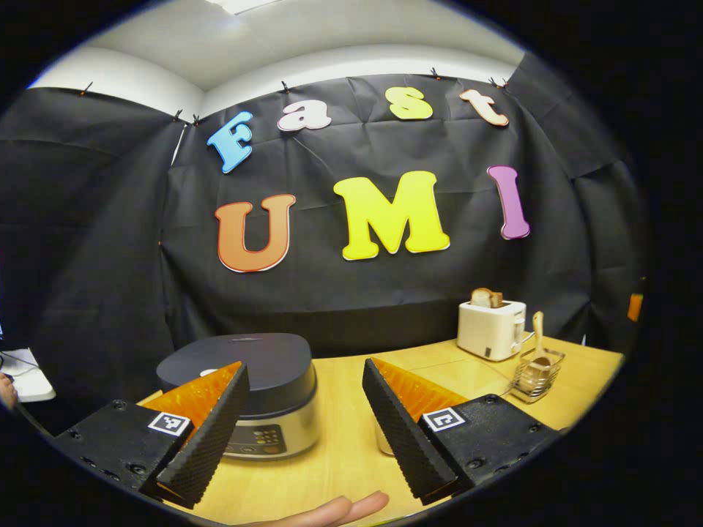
Operator: How much distance separates the camera from the surface at (206,288)? (Unit: inches) A rough figure will do. Say it as you would aloud.
Robot: twenty-eight inches
Operator: please estimate depth for the surface at (291,262)
(Unit: inches) A rough figure will do. Say it as you would aloud.
Robot: twenty-nine inches
Operator: What's the z-distance of the toaster @ (491,329) from the camera? (Unit: inches) A rough figure will do. Say it as you would aloud.
Robot: twenty inches
